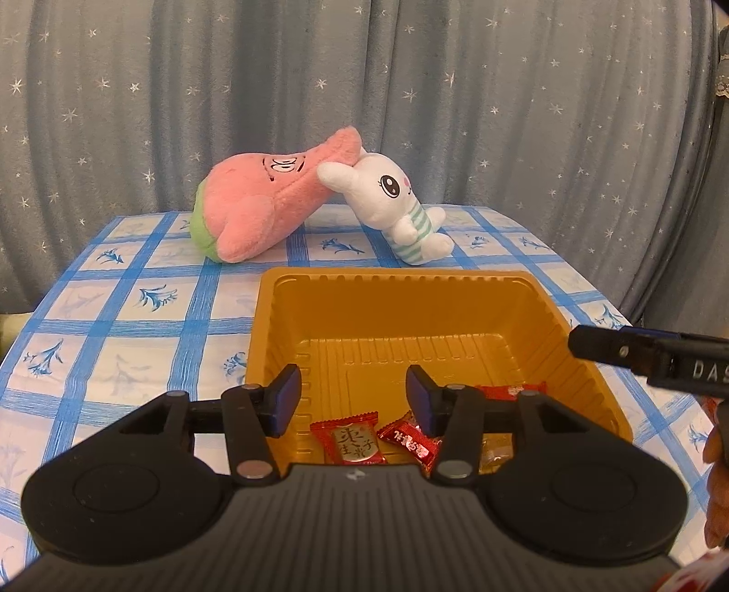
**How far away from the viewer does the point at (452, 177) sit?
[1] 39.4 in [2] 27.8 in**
[2] 27.8 in

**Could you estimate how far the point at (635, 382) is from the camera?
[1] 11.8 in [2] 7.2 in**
[1] 11.8 in

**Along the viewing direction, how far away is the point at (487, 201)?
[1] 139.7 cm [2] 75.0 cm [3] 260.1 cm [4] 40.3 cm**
[2] 75.0 cm

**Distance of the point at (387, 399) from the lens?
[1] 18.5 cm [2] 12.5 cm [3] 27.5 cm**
[3] 27.5 cm

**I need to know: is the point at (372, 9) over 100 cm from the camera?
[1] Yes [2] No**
[2] No

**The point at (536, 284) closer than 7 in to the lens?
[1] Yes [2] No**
[2] No

